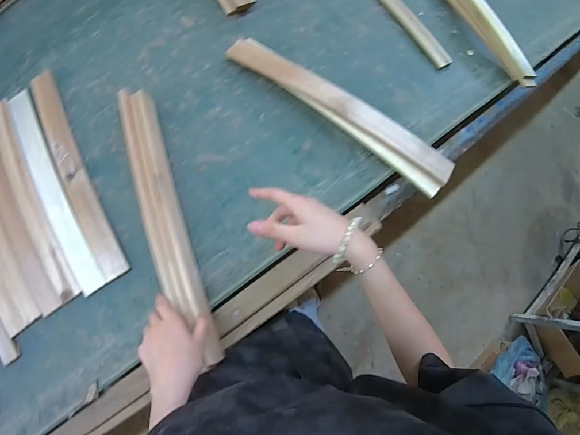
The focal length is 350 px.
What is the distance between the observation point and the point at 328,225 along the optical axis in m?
0.354

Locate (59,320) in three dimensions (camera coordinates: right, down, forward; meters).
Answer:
(-0.373, 0.158, 0.466)

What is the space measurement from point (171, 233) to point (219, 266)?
0.303ft

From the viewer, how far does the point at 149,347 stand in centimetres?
35.0

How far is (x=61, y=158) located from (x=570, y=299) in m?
2.155

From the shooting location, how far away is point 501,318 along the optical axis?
1.431m

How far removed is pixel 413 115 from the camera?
59.9 centimetres

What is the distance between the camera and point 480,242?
1.460 metres

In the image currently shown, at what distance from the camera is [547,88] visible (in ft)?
5.755

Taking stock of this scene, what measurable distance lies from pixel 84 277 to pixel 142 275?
3.85 inches

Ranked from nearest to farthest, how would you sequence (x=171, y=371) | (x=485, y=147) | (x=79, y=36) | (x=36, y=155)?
(x=171, y=371) → (x=36, y=155) → (x=79, y=36) → (x=485, y=147)

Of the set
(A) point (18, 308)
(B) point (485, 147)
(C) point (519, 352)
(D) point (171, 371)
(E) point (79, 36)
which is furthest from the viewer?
(B) point (485, 147)

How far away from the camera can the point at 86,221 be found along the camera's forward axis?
48.6cm

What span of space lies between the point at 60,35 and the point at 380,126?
0.642 m

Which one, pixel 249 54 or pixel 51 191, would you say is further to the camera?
pixel 249 54

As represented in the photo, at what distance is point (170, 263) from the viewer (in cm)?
43.6

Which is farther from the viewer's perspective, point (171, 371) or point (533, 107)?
point (533, 107)

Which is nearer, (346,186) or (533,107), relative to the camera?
(346,186)

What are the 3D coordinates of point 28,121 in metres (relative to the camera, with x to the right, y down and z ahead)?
(-0.465, -0.190, 0.495)

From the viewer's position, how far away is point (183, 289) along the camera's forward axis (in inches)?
16.92

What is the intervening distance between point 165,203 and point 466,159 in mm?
1491

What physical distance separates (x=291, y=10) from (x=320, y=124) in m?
0.256

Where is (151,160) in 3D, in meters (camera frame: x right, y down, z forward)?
(-0.195, -0.084, 0.474)
